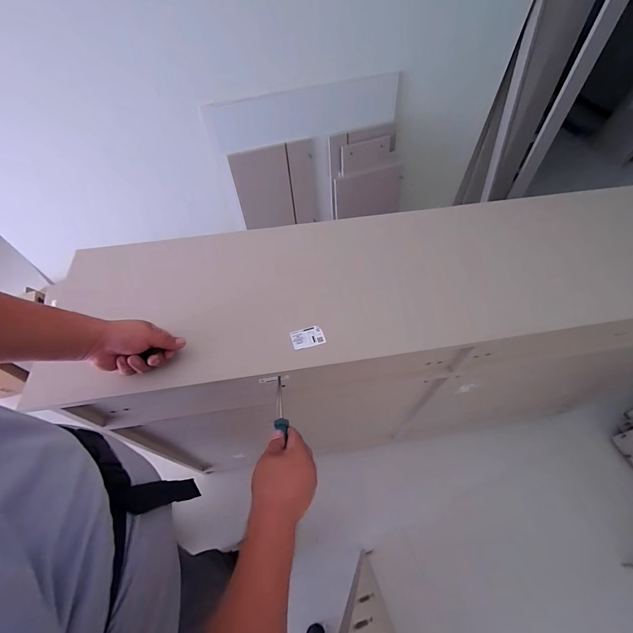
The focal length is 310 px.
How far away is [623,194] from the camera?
2.692 ft

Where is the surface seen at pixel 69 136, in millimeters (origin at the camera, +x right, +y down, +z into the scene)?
(-874, -637, 1105)

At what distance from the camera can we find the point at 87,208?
1.388 meters

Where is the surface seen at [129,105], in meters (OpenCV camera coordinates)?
(-0.638, -0.720, 1.063)

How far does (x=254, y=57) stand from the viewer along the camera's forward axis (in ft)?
4.032

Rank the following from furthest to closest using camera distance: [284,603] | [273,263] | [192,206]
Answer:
[192,206]
[273,263]
[284,603]

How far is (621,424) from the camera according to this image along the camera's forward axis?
1486 mm

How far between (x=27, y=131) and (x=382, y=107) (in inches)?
60.75

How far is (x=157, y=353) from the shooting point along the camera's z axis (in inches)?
20.82

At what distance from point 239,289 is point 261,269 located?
0.070m

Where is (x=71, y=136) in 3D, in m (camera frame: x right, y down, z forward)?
(-0.868, -0.637, 1.106)

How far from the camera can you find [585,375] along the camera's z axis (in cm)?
109.5

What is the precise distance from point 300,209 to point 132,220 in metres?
0.823

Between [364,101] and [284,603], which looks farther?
[364,101]

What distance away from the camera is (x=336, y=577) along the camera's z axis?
1.186m

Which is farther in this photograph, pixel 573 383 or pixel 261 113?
pixel 261 113

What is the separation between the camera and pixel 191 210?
61.06 inches

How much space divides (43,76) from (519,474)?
105.81 inches

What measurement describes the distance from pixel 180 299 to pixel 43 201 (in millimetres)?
1104

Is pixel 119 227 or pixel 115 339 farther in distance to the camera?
pixel 119 227

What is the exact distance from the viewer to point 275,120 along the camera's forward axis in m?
1.563

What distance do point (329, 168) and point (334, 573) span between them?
5.694ft

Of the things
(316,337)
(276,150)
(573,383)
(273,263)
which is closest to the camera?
(316,337)
